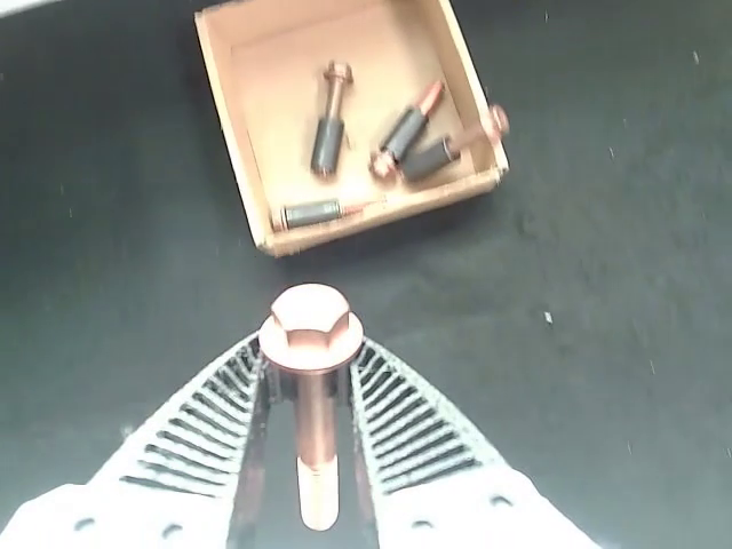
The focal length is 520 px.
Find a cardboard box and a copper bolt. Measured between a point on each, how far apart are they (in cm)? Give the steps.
Cardboard box: at (235, 127), depth ≈ 33.6 cm
Copper bolt: at (310, 395), depth ≈ 11.4 cm
Offset in the image plane ≈ 14.1 cm
Depth offset = 33.6 − 11.4 = 22.2 cm
Straight-line distance = √(offset in the image plane² + depth offset²) = √(14.1² + 22.2²) = 26.3 cm
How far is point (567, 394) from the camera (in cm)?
31.7
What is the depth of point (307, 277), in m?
0.341
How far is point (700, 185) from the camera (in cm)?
33.9
